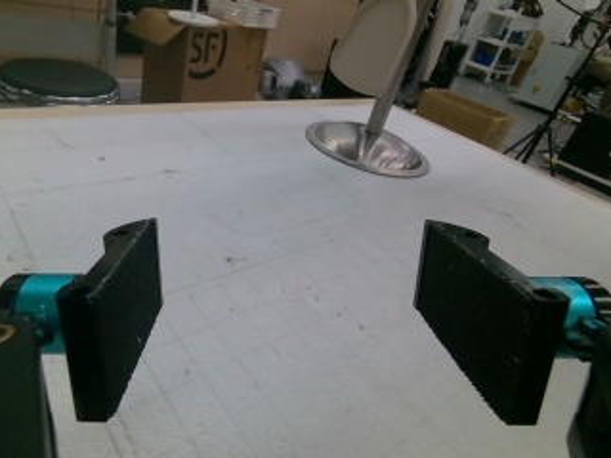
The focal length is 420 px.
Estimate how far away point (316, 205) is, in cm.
35.0
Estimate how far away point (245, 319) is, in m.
0.226
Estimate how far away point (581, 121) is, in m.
2.616
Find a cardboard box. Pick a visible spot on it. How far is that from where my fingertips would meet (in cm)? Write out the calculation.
Where the fingertips would meet: pixel (285, 256), depth: about 11.4 cm
Cardboard box: pixel (463, 115), depth: about 200.8 cm
Forward = object depth - fingertip depth = 200.8 - 11.4 = 189.4 cm
Right of the fingertips: about 102.7 cm
Down from the fingertips: about -56.1 cm
Distance = sqrt(forward^2 + right^2 + down^2) = sqrt(189.4^2 + 102.7^2 + (-56.1)^2) = 222.6 cm
